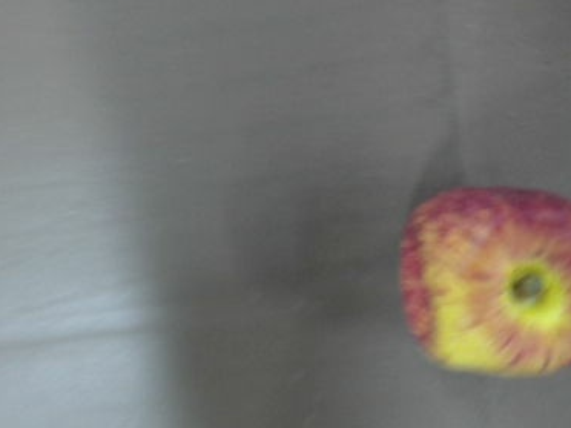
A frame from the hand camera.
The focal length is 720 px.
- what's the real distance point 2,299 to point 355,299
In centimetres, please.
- about 14.5 centimetres
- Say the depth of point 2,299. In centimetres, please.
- about 29.1 centimetres
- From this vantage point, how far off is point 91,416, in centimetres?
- about 29.8 centimetres
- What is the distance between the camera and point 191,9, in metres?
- about 0.274 metres
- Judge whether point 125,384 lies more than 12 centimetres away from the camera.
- yep
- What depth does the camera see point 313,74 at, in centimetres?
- about 27.7 centimetres
